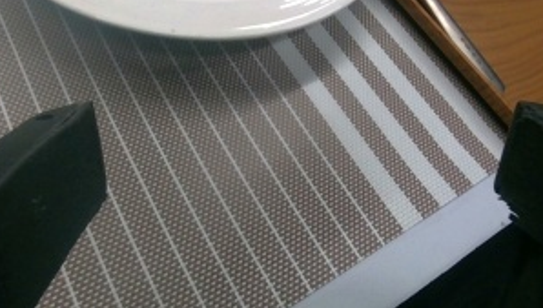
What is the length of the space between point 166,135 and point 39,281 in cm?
10.8

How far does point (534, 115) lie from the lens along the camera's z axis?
0.08 meters

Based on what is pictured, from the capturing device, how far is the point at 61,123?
0.07m

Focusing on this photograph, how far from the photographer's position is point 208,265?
15.2 cm

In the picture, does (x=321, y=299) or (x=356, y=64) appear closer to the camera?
(x=321, y=299)

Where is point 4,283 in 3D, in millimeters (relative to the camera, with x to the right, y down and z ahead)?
(-41, 20, 61)

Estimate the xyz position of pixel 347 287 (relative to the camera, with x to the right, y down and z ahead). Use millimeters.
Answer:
(30, 53, 157)

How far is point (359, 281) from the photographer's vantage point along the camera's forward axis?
0.520ft

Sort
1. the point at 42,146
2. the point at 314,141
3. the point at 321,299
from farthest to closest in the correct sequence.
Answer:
the point at 314,141 > the point at 321,299 > the point at 42,146

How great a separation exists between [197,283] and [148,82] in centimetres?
9.3

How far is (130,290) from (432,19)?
0.678 feet

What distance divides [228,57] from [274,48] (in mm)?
25

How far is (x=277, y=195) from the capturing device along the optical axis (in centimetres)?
16.9

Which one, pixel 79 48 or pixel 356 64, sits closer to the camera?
pixel 79 48

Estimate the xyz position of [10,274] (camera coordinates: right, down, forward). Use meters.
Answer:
(-0.041, 0.019, 0.062)

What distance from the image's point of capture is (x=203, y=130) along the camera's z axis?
0.18 metres

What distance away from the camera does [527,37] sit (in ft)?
0.78

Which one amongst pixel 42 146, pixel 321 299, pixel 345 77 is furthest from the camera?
pixel 345 77

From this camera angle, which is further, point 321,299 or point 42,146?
point 321,299

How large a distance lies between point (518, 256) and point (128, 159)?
175 millimetres

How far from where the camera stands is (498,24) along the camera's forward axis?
236 millimetres

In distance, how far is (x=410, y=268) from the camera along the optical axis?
164 mm
